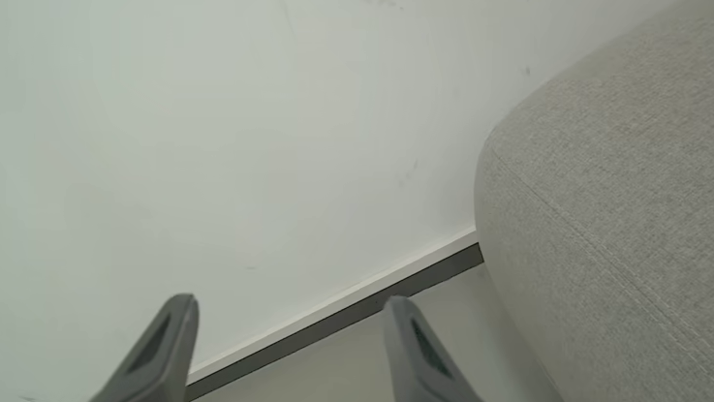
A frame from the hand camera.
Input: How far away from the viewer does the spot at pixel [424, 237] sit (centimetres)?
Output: 77.5 cm.
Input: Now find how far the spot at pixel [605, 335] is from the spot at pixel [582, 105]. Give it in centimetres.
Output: 17.9 cm.
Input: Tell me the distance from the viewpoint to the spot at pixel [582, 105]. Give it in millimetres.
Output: 378 mm.
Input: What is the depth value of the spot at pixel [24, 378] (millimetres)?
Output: 792 mm.
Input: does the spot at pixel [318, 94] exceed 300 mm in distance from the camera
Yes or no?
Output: Yes.
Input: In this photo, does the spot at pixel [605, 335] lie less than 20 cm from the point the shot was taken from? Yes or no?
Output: No.
